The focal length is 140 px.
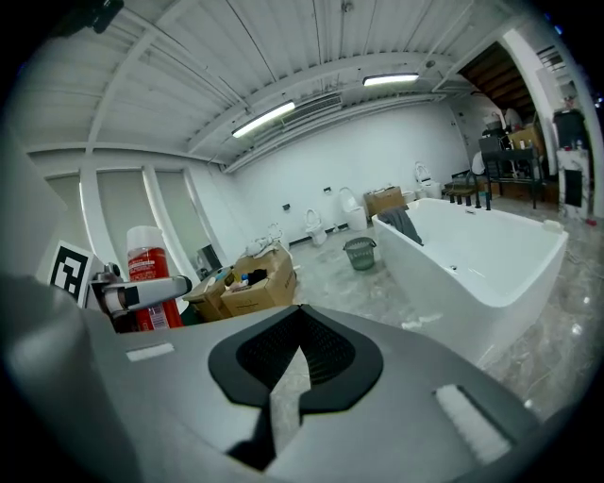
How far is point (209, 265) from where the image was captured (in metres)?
2.346

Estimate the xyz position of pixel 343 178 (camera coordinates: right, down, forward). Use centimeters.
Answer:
(97.8, -135.0, 317.6)

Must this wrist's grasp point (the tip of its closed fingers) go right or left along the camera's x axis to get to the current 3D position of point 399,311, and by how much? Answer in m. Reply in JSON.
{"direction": "right", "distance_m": 0.734}

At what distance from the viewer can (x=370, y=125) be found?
2709 mm

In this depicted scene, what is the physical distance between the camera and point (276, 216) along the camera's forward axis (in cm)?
368.1

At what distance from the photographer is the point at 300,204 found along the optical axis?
11.503ft

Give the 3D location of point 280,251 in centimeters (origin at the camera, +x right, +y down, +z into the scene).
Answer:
(-26.6, 19.0, 172.4)

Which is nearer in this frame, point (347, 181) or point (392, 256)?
point (392, 256)

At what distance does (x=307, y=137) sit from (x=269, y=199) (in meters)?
1.799

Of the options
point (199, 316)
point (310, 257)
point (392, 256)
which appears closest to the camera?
point (392, 256)

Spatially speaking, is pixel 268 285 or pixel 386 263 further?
pixel 386 263

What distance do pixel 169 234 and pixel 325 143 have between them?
3.536m

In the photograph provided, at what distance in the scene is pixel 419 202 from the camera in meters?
1.317

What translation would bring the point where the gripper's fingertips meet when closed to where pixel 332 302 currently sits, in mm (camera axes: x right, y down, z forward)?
(298, 592, 1188)

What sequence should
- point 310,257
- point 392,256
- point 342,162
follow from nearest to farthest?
point 392,256
point 310,257
point 342,162

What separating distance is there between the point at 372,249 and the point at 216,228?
2.645 m

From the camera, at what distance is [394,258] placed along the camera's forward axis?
1081mm

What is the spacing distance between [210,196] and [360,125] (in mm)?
3694

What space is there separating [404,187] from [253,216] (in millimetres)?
3981

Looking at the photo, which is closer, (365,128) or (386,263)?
(386,263)

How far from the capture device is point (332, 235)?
329.3 centimetres

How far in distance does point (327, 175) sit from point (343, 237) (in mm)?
1511

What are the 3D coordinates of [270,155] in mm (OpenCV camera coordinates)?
(-810, -2034, 3281)

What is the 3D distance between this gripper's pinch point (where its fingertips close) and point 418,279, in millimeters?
910

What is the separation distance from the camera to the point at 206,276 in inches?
84.41

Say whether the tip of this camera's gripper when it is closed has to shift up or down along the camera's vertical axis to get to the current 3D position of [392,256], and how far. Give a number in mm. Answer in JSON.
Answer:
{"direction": "down", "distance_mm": 122}

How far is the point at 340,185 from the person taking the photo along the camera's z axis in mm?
3232
